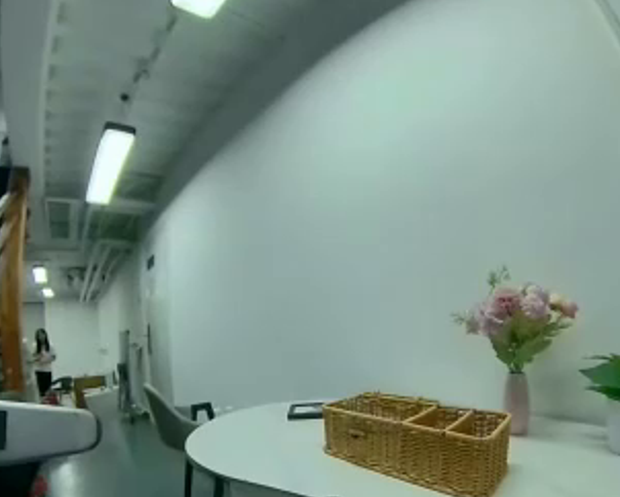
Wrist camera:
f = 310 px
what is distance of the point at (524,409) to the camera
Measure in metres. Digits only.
0.50
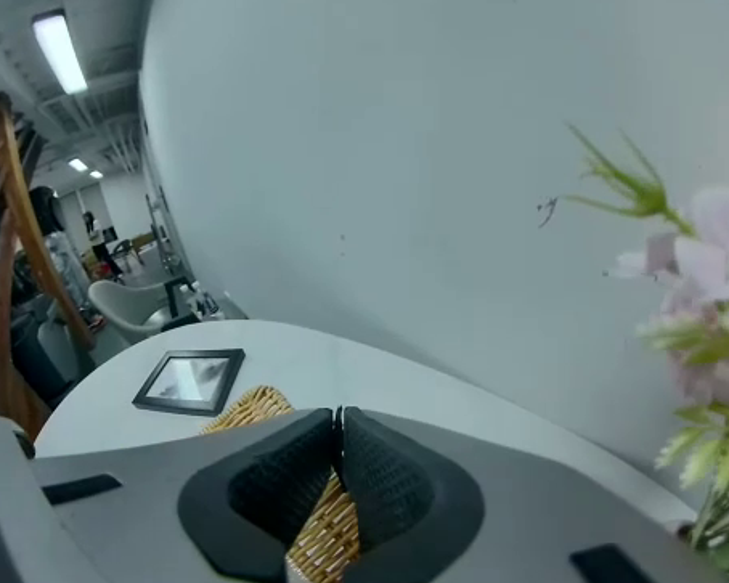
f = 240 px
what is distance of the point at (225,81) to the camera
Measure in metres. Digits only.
0.41
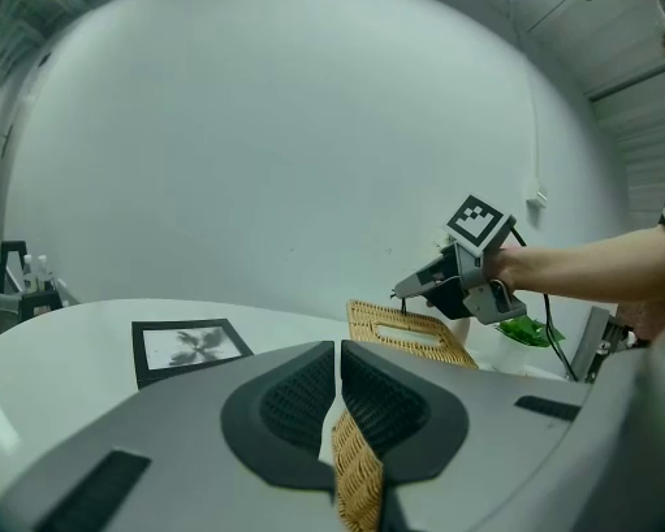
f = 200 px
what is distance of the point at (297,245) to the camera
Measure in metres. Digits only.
0.51
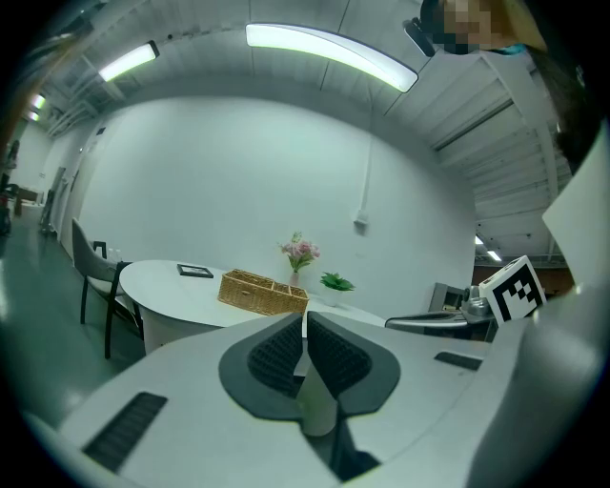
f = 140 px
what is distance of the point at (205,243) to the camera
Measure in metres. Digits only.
0.87
